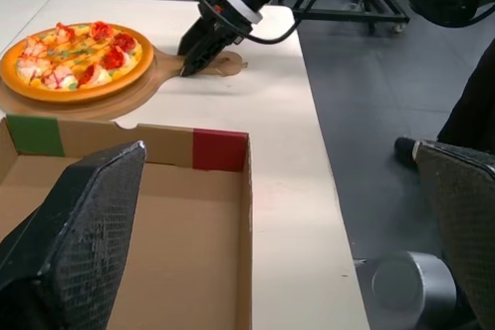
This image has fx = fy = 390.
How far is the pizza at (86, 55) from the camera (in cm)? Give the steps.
Physical size ~ 13.0 cm
Opposite edges: (16, 59), (142, 53)
Apparent size = sqrt((142 - 16)**2 + (59 - 53)**2) = 126 px
Depth = focal length * physical size / apparent size = 390 * 13.0 / 126 = 40.2 cm
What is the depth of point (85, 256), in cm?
6.5
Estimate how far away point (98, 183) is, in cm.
7.1
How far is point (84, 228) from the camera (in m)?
0.07
